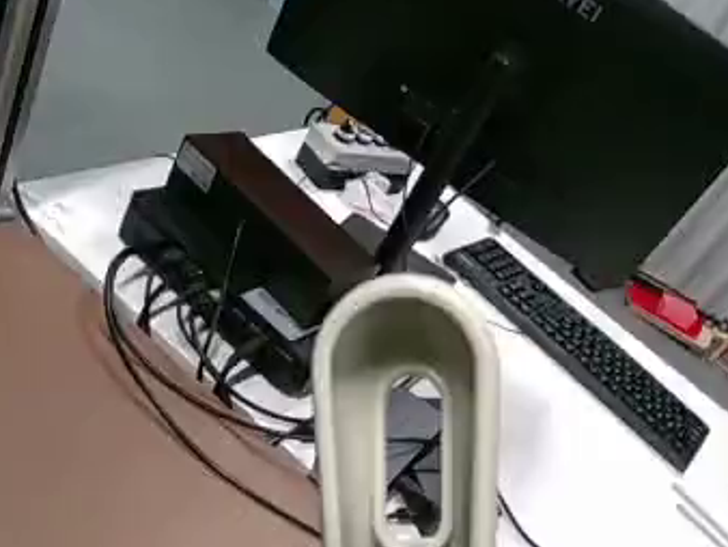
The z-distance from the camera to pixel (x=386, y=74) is 99.7 centimetres.
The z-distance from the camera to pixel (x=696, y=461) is 108.8 centimetres.
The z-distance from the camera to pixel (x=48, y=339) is 75.5 centimetres.
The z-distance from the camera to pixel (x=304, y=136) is 129.2 centimetres.
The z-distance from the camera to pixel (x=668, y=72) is 87.0 centimetres.
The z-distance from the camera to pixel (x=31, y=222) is 86.1 centimetres.
